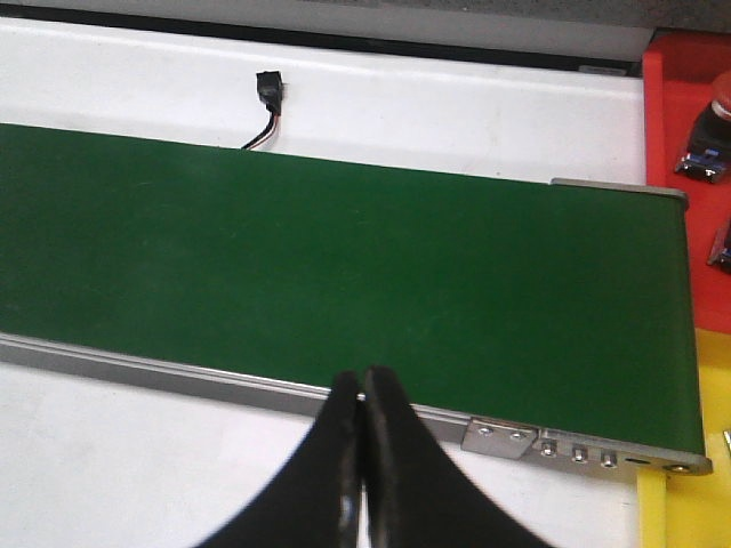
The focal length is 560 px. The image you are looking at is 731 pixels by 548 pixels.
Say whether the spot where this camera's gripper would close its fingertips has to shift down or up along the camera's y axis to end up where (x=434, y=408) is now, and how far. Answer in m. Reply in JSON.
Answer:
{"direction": "down", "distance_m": 0.043}

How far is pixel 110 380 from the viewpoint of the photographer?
0.374 meters

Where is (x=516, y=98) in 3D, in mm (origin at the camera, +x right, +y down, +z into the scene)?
(129, -135, 470)

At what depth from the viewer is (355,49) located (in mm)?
514

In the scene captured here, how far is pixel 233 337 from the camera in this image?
31.1cm

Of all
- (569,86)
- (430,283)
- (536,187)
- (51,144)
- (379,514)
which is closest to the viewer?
(379,514)

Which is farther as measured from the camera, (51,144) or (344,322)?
(51,144)

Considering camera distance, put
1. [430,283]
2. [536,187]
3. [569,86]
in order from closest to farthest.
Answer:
1. [430,283]
2. [536,187]
3. [569,86]

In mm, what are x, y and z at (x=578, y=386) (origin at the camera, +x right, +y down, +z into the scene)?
(109, 63, 285)

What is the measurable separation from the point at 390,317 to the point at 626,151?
0.836ft

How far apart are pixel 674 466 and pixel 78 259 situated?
0.343m

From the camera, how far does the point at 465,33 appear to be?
1.567ft

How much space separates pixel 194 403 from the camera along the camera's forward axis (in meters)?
0.367

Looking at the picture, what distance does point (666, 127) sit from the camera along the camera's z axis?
0.442 m

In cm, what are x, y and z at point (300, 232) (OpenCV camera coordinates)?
(-3.7, -1.7, 34.0)

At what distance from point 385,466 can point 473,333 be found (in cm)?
23.1

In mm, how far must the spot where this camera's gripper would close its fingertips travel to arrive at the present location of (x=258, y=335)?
204

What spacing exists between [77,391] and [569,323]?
0.314m

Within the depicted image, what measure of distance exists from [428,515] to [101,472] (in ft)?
1.133

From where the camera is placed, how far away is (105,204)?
36.0 cm

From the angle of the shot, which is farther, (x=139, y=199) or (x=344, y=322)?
(x=139, y=199)

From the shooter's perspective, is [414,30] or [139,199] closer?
[139,199]

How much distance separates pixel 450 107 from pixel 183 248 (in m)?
0.254

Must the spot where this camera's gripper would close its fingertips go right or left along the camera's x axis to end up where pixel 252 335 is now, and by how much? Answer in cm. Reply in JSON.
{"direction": "left", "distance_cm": 6.3}

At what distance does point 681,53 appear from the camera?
1.446ft

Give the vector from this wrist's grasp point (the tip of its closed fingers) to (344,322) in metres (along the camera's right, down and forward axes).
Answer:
(-0.013, 0.002, 0.194)

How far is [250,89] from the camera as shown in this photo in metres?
0.498
